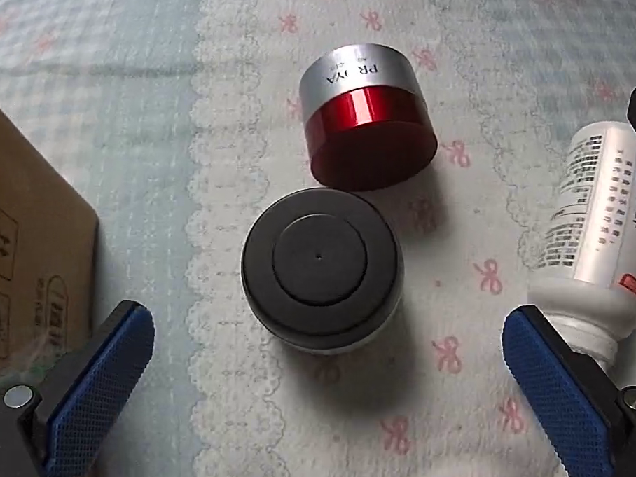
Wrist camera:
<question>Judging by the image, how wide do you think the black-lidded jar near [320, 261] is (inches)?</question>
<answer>2.0</answer>
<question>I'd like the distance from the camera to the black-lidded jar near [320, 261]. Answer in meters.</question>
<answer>0.128</answer>
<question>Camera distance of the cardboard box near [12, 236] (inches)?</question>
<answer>4.6</answer>
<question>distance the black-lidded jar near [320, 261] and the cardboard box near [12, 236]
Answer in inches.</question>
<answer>4.2</answer>
